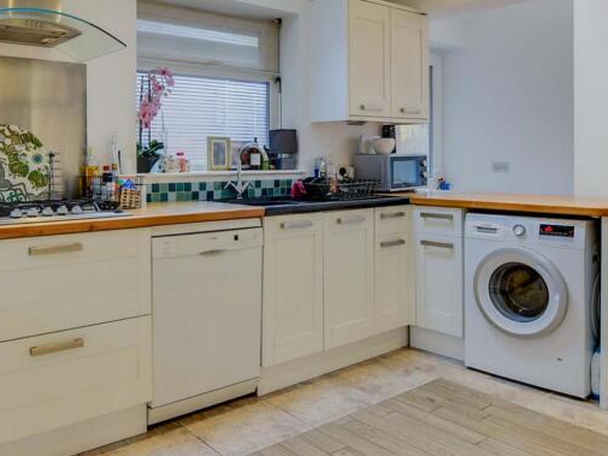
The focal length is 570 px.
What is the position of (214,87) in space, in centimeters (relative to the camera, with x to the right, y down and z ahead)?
(-57, -90, 353)

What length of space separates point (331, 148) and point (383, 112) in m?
0.43

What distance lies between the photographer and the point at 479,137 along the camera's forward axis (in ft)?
16.7

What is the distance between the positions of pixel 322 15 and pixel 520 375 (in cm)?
241

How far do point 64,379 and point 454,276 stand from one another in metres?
2.29

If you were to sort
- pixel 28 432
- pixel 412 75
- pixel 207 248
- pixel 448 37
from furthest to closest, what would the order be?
pixel 448 37 > pixel 412 75 > pixel 207 248 > pixel 28 432

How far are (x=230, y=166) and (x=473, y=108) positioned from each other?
2.58 metres

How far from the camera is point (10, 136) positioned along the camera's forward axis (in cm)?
247

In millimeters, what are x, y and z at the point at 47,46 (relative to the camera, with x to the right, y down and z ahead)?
(-1228, -868, 2506)

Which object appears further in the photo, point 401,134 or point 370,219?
point 401,134

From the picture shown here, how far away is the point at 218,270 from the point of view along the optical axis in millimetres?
2668

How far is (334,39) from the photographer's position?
3657mm

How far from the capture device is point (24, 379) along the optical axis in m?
2.09

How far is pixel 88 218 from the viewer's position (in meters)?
2.23

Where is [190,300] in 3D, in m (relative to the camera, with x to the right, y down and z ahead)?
(-0.52, 0.32, 2.58)

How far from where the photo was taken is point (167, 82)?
320cm

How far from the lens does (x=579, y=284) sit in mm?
3084

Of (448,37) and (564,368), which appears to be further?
(448,37)

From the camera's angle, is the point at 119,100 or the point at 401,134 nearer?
the point at 119,100

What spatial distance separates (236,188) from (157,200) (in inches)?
21.2

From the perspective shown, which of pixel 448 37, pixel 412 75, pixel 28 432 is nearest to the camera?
pixel 28 432

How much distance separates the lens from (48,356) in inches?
84.2

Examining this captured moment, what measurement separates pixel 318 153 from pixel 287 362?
151 centimetres
